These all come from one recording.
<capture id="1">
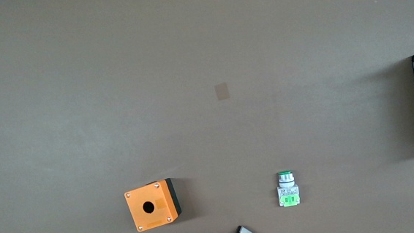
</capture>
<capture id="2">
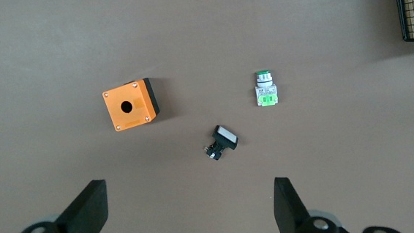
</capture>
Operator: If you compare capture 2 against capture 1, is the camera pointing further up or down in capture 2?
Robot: Down.
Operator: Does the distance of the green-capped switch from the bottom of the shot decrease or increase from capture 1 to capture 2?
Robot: Increase.
